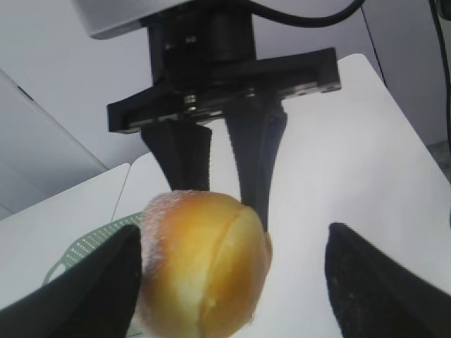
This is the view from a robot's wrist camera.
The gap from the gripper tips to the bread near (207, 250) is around 0.6 inches.
